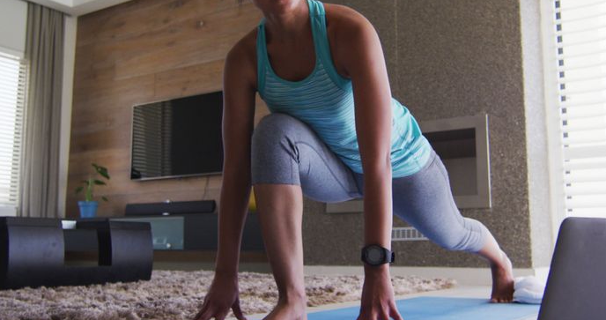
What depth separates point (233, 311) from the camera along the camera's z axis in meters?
1.37

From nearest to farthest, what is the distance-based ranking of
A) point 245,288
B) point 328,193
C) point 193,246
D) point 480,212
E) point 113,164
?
point 328,193
point 245,288
point 480,212
point 193,246
point 113,164

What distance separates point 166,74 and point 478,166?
3044mm

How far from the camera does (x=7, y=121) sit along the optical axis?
5.51 meters

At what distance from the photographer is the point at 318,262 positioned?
372 centimetres

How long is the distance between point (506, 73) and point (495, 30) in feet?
0.83

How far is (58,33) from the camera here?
5895mm

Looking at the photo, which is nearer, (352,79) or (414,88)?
(352,79)

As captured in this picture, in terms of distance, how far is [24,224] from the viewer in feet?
6.92

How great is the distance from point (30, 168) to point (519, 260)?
4213 millimetres

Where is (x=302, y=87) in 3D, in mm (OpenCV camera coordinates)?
(0, -149, 1282)

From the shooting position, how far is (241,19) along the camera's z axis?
192 inches

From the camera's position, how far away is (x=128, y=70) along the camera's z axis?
5.64 metres

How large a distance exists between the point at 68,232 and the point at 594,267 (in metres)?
4.70

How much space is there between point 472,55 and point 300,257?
237 cm

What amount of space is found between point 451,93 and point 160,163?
8.98 feet

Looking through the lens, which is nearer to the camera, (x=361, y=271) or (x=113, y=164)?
(x=361, y=271)

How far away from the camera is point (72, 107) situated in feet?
19.8

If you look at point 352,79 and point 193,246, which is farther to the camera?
point 193,246

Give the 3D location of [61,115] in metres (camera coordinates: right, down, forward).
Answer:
(-2.24, -0.42, 5.85)

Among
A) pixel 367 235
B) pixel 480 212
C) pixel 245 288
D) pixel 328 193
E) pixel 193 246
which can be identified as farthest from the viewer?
pixel 193 246

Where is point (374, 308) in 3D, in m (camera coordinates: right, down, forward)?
(0.12, 0.25, 1.08)

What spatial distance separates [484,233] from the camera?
183 cm
